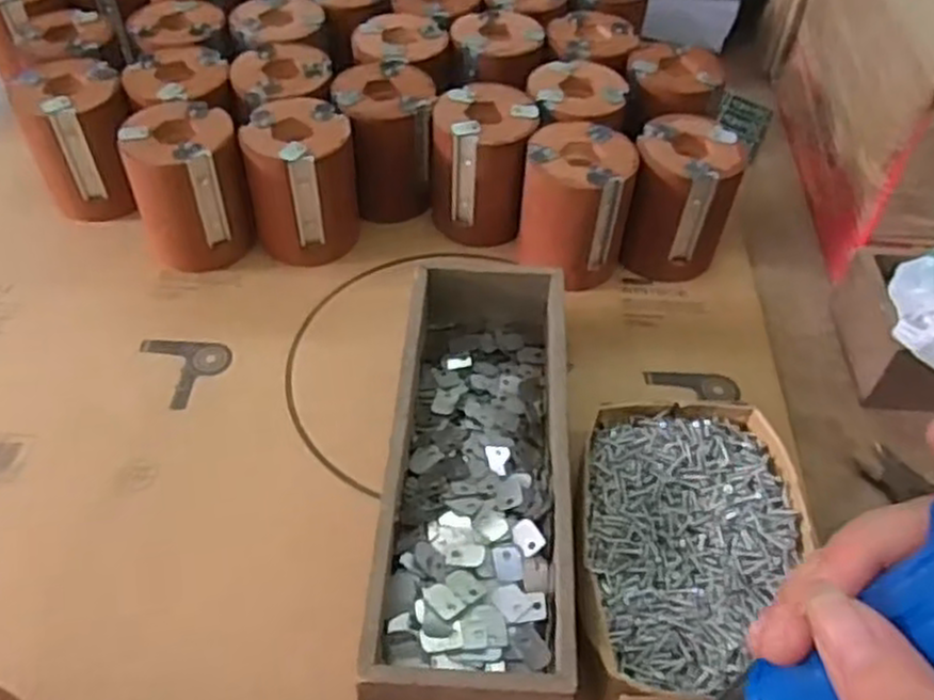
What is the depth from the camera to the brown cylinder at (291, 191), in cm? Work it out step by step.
Edges: (299, 96), (299, 266)
Actual size across the line of sight ≈ 12.9 cm
Apparent size = 266 − 96 = 170 px
Focal length ≈ 820 px
Depth = focal length × actual size / apparent size = 820 × 12.9 / 170 = 62.2 cm
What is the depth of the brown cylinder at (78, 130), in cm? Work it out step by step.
Edges: (54, 61), (104, 221)
Actual size across the line of sight ≈ 13.2 cm
Apparent size = √((104 − 54)² + (221 − 61)²) = 168 px
Depth = focal length × actual size / apparent size = 820 × 13.2 / 168 = 64.4 cm
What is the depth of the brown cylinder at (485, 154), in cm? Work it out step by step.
Edges: (487, 83), (480, 246)
Actual size across the line of sight ≈ 12.8 cm
Apparent size = √((487 − 480)² + (246 − 83)²) = 163 px
Depth = focal length × actual size / apparent size = 820 × 12.8 / 163 = 64.4 cm
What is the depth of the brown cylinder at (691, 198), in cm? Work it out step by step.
Edges: (696, 115), (674, 281)
Actual size across the line of sight ≈ 12.8 cm
Apparent size = √((696 − 674)² + (281 − 115)²) = 167 px
Depth = focal length × actual size / apparent size = 820 × 12.8 / 167 = 62.9 cm
